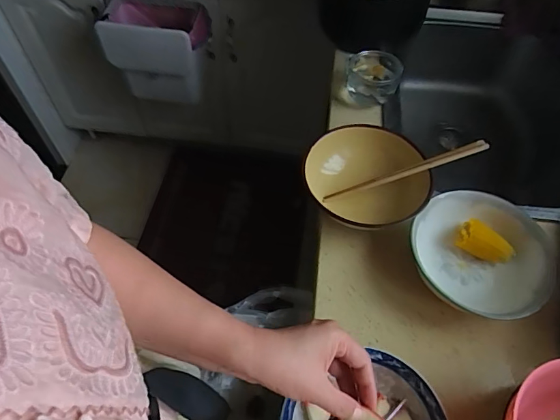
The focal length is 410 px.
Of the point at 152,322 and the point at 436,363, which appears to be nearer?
the point at 152,322

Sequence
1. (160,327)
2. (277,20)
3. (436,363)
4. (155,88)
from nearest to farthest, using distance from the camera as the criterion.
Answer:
(160,327) < (436,363) < (277,20) < (155,88)

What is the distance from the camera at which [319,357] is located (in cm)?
35.5

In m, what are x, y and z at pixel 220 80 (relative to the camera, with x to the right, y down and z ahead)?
(-0.184, -0.401, 1.282)

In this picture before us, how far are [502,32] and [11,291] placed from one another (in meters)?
1.014

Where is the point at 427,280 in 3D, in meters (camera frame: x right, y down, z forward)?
(0.183, 0.088, 0.518)

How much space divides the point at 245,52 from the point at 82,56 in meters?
0.515

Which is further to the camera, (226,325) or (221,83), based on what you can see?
(221,83)

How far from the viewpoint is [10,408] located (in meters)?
0.168

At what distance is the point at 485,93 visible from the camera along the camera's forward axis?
0.947 metres

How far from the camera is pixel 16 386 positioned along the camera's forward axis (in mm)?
172

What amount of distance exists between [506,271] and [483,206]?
0.090 metres

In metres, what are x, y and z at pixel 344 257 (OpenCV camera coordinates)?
(0.091, 0.067, 0.585)

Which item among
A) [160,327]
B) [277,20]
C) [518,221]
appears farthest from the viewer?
[277,20]

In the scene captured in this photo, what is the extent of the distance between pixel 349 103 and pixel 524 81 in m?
0.425

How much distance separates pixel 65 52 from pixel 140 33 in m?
0.389

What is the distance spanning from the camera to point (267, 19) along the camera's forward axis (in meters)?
1.075

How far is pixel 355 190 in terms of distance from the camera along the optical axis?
603 millimetres

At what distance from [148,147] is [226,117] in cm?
48.3

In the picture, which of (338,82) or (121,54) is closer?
(338,82)

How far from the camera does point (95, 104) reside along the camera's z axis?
1.431 meters

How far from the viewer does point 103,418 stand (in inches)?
8.28

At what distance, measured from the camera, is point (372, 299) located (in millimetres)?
559
